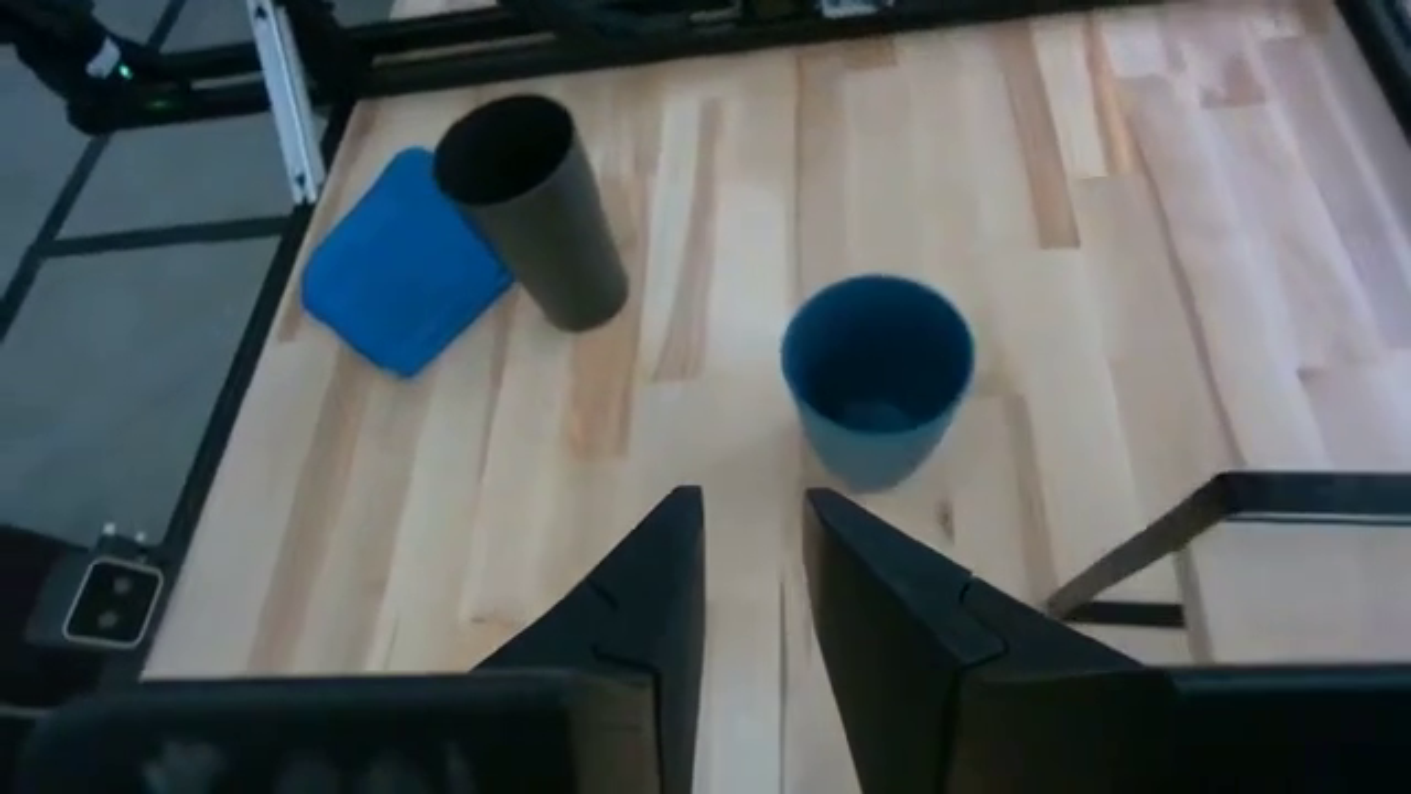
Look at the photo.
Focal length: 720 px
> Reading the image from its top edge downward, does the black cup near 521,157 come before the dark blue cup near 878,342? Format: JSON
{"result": "yes"}
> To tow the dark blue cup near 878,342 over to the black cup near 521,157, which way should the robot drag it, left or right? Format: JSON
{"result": "left"}
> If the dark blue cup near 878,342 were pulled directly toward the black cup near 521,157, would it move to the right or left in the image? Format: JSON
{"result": "left"}
